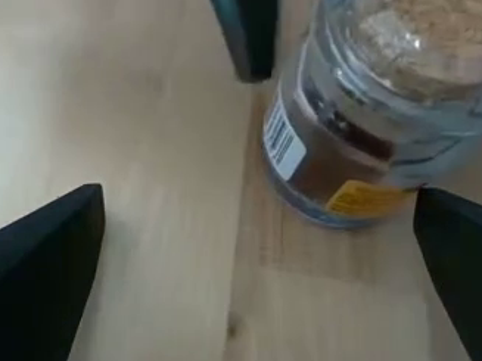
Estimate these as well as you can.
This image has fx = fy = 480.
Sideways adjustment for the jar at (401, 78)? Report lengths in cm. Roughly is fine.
right 2
